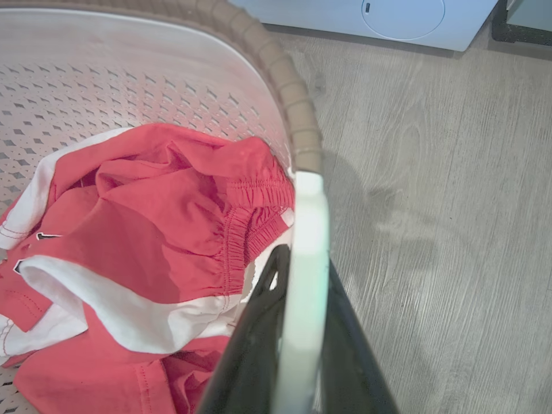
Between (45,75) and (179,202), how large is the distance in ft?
0.335

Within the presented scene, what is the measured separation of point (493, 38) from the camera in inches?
15.85

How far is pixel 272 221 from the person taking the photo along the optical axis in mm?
184

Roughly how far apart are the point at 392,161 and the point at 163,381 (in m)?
0.425

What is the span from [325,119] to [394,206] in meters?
0.186

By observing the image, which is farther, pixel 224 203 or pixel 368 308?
pixel 368 308

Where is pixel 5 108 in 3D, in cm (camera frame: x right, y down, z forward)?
(-17.5, -6.3, 18.7)

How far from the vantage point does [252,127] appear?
15.4 centimetres

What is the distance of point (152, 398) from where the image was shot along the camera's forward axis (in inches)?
6.22

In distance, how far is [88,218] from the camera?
0.528 ft

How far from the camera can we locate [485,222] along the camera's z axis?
0.417 metres

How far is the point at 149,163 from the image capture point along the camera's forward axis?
184 millimetres

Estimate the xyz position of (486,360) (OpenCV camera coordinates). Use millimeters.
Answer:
(316, 232, 398)

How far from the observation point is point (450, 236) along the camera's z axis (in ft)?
1.394

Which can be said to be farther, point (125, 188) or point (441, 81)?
point (441, 81)

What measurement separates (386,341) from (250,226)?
1.184ft

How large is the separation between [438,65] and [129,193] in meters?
0.510

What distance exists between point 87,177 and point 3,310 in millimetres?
97

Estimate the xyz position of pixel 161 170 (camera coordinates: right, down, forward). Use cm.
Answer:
(-7.1, -2.3, 18.2)

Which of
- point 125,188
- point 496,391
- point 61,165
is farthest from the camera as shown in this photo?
point 496,391

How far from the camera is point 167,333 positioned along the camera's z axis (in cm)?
15.8

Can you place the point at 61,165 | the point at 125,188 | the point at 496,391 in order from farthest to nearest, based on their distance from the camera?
1. the point at 496,391
2. the point at 61,165
3. the point at 125,188

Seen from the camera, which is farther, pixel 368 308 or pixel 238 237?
pixel 368 308
